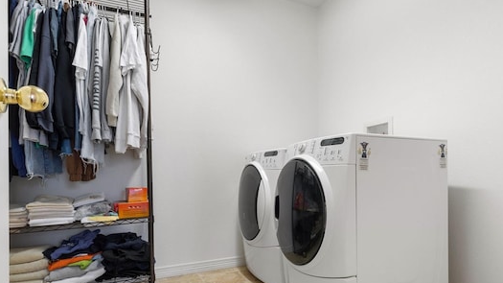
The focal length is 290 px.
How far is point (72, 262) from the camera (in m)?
1.632
